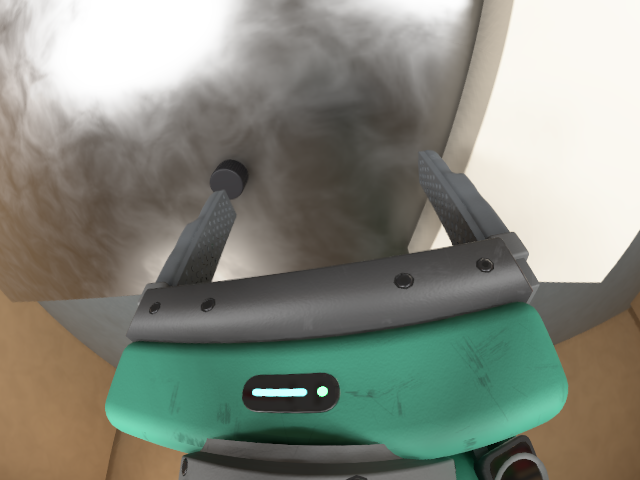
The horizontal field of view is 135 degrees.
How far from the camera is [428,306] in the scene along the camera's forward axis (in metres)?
0.05

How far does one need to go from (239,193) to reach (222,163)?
32 millimetres

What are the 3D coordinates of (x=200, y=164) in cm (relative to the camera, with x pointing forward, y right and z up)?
(23.1, -11.2, 7.1)

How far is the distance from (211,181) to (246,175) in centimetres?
3.2

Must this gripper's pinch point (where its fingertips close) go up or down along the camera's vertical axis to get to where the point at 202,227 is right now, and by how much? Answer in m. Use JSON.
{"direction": "down", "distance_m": 0.026}

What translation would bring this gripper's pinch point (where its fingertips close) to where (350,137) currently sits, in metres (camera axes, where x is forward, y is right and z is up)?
(0.067, 0.025, 0.054)

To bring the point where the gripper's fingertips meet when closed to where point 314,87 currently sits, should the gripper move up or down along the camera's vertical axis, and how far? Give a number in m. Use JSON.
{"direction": "up", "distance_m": 0.087}

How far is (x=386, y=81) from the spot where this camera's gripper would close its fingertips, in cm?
11.1

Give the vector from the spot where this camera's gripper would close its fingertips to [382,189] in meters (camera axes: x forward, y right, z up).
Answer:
(0.099, 0.059, 0.016)

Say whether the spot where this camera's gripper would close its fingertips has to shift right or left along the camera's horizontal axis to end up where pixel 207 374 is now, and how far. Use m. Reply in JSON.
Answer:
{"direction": "left", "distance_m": 0.025}

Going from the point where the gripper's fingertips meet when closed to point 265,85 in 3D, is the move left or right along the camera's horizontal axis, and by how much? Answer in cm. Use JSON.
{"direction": "left", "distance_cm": 4.3}

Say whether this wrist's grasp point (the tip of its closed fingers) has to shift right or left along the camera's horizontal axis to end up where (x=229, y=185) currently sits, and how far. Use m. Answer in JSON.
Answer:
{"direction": "left", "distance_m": 0.079}

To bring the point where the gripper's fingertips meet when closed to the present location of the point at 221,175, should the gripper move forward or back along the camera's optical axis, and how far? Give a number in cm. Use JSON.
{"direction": "forward", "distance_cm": 6.8}

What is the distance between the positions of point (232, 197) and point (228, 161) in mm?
33

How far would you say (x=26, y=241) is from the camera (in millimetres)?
301

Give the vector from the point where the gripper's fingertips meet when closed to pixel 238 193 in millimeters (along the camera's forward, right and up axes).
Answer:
(80, -72, 9)

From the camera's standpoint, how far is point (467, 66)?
167mm

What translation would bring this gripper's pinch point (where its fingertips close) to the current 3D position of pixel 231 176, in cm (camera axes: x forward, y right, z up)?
(6.9, -7.6, 2.2)

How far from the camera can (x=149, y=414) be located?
0.143ft

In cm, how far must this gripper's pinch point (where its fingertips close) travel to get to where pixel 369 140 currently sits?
9.5
